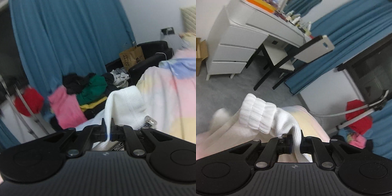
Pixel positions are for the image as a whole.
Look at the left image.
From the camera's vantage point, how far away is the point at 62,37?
4.087ft

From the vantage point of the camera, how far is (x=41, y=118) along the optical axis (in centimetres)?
119.7

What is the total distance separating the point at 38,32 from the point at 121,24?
1.230m

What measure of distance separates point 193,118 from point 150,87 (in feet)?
0.826

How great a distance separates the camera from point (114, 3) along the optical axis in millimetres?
1267

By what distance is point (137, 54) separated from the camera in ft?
4.115

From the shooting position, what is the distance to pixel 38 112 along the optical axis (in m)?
1.118

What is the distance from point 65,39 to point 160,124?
4.668 feet

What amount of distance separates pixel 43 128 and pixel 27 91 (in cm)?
45.4

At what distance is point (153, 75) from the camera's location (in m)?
0.534

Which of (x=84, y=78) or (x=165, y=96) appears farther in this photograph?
(x=84, y=78)

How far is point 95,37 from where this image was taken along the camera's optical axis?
4.444 ft

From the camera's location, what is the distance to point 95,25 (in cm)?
130.0

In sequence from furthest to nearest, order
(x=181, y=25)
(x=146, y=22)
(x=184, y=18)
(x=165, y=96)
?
(x=146, y=22) → (x=181, y=25) → (x=184, y=18) → (x=165, y=96)

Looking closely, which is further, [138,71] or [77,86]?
[77,86]

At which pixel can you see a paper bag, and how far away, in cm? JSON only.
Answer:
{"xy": [131, 58], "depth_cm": 123.5}

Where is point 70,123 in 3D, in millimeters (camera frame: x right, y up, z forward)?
(-242, -219, 931)

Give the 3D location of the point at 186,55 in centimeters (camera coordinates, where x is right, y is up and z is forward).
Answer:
(61.3, 30.0, 54.9)
